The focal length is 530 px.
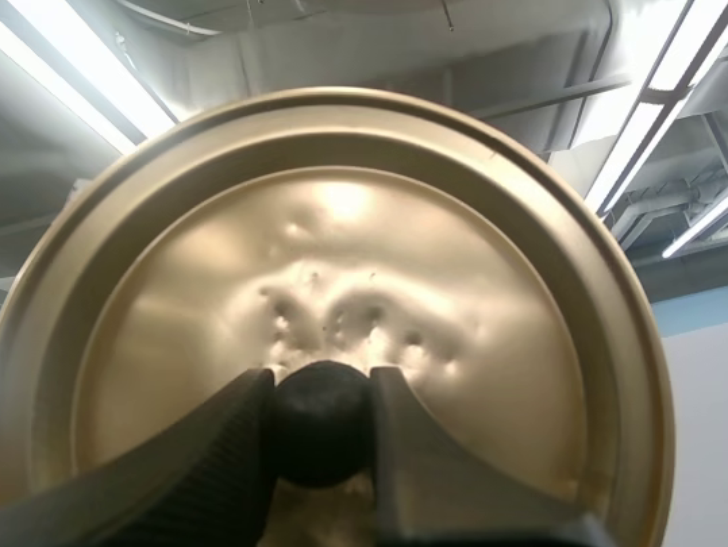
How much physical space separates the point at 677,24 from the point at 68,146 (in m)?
2.241

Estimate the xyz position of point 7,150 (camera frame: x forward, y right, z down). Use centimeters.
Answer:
(212.0, -141.1, -48.8)

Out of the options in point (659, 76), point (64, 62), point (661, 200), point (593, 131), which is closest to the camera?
point (64, 62)

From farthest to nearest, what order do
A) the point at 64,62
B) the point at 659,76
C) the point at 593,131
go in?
the point at 593,131 → the point at 659,76 → the point at 64,62

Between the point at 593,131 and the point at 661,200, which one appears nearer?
the point at 593,131

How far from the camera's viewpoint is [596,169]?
9.504ft

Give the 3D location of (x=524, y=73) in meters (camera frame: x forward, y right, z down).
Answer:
(1.999, 0.623, -0.776)

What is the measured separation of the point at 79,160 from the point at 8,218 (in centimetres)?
61.4

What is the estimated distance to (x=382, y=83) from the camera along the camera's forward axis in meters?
2.018

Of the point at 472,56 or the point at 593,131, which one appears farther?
the point at 593,131

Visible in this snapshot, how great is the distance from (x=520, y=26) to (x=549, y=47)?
15.6 centimetres

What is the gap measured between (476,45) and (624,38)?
0.561 m

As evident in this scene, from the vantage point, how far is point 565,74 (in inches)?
79.30

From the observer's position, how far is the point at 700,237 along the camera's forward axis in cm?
417.1

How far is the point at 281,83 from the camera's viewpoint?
202.9 centimetres

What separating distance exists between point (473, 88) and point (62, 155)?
5.525 feet

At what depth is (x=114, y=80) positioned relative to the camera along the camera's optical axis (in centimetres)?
147.9

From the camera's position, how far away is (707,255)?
172.05 inches

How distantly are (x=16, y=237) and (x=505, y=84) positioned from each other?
244.4cm

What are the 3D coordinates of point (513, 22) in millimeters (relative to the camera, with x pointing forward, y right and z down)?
(1796, 523, -878)

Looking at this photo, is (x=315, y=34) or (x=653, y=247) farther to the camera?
(x=653, y=247)

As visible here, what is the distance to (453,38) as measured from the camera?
6.070ft

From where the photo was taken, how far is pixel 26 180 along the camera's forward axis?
2294mm
